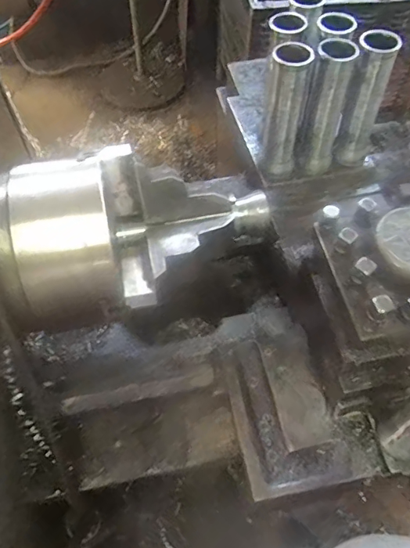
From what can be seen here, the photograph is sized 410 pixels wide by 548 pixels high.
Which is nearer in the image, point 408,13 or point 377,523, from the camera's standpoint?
point 377,523

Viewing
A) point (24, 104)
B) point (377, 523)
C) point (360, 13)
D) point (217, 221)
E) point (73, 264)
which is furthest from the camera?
point (24, 104)

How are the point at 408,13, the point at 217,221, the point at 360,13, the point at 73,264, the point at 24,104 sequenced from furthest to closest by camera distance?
1. the point at 24,104
2. the point at 408,13
3. the point at 360,13
4. the point at 217,221
5. the point at 73,264

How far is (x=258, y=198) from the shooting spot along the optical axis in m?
0.578

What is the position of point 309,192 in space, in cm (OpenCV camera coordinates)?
(16.3, -12.7, 74.2)

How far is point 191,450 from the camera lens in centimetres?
68.3

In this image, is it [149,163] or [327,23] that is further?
[149,163]

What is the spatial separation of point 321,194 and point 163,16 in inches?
72.49

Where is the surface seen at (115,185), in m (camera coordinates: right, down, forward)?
(-0.104, -0.103, 0.548)

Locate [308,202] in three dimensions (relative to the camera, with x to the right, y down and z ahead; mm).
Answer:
(163, -113, 745)

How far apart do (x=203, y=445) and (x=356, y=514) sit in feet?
2.989

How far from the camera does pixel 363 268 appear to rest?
1.512 ft

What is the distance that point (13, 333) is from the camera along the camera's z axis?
520mm

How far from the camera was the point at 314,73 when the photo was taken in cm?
59.8

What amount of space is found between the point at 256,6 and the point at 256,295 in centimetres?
111.4

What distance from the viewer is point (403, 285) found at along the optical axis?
47.1 centimetres

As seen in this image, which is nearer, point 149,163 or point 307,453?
point 307,453

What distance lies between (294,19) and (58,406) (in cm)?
62.0

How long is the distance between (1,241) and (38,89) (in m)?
2.020

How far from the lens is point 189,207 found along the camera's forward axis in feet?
1.837

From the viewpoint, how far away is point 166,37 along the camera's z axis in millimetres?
2257

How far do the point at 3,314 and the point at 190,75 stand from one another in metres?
1.928

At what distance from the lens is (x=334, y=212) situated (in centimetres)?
51.5
